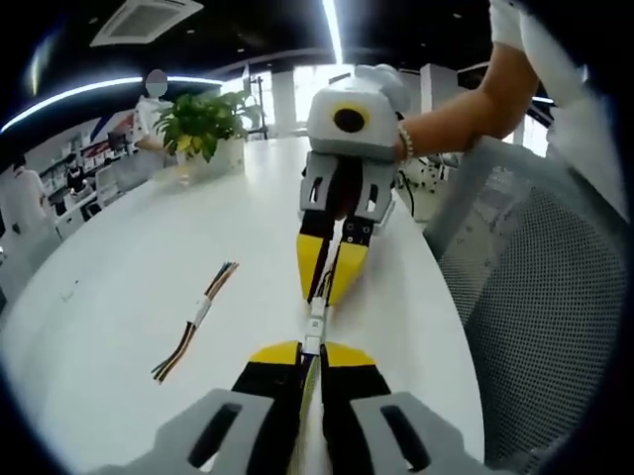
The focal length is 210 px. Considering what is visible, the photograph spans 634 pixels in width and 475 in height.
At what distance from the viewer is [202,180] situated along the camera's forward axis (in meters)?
0.599

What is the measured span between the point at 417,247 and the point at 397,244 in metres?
0.028

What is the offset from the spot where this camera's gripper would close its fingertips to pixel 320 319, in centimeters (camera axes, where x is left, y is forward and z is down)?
(-0.6, 1.4, 0.1)

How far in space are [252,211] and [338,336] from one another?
27.9 centimetres

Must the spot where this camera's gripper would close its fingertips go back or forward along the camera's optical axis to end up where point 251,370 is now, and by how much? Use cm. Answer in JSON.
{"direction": "back", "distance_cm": 5.4}

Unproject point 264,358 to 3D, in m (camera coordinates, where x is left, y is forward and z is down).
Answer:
(0.023, 0.082, 0.051)

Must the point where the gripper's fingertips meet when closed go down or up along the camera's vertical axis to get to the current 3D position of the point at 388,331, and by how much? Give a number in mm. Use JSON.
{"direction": "down", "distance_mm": 22}

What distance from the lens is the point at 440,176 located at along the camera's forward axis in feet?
8.848

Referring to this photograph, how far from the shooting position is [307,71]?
3.487 meters

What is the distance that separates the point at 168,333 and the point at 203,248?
5.66 inches

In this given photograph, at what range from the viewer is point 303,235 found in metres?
0.158

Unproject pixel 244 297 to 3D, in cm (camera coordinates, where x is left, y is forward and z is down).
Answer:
(7.1, 19.6, 5.2)

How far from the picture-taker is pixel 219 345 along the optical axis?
14.8 cm

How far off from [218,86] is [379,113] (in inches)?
227.53

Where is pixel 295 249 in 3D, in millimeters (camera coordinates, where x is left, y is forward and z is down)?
(25, 260, 6)

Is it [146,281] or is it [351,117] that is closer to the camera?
[351,117]

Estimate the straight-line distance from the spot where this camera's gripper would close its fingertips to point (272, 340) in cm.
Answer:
5.2

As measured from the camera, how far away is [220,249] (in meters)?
0.266

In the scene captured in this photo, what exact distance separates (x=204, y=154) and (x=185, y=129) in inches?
4.49

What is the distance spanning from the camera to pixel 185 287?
0.206 m

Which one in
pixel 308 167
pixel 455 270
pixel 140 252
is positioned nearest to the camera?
pixel 308 167

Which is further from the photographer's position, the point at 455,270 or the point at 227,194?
the point at 227,194

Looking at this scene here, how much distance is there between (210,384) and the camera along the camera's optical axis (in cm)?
11.8

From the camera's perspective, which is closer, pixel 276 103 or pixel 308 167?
pixel 308 167

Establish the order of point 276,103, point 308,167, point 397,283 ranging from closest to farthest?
point 308,167, point 397,283, point 276,103

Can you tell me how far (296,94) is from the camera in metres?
3.786

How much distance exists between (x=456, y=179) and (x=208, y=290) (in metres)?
0.333
